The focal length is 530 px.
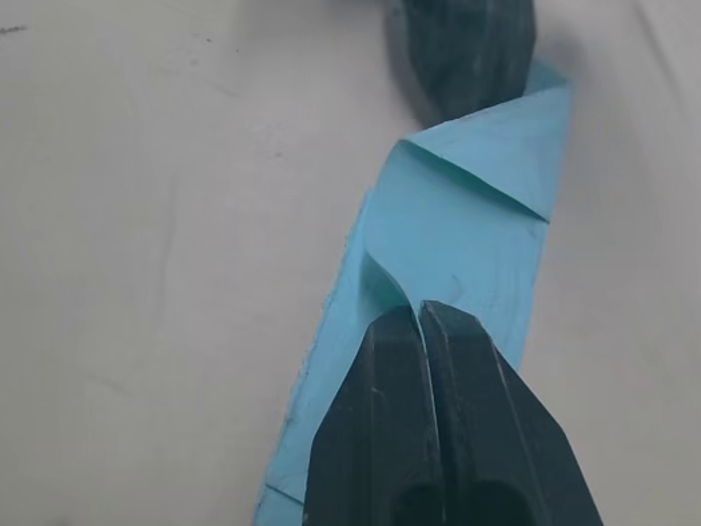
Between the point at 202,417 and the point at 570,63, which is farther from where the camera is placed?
the point at 570,63

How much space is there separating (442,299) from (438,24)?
6.6 cm

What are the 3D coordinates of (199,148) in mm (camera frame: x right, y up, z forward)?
(-33, 25, 115)

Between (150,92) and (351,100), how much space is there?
0.047m

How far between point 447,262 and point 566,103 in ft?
0.243

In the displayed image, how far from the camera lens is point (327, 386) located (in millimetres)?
98

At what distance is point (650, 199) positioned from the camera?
14.0 cm

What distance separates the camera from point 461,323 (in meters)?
0.085

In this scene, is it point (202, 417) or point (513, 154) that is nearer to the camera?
point (202, 417)

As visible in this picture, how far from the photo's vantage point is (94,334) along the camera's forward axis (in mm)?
96

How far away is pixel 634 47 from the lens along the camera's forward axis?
6.97 inches

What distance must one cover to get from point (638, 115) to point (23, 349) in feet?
0.564

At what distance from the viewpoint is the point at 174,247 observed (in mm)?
106

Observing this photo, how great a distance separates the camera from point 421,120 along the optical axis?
5.35 inches

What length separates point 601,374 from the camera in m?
0.113

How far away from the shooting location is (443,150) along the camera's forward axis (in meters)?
0.127

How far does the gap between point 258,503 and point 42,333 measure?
1.92 inches

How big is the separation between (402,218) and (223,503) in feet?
0.219

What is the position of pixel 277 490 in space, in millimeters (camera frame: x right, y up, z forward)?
(-12, -39, 89)

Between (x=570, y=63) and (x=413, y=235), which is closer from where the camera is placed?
(x=413, y=235)

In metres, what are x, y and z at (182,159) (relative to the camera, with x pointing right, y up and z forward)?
(-0.036, 0.022, 0.114)
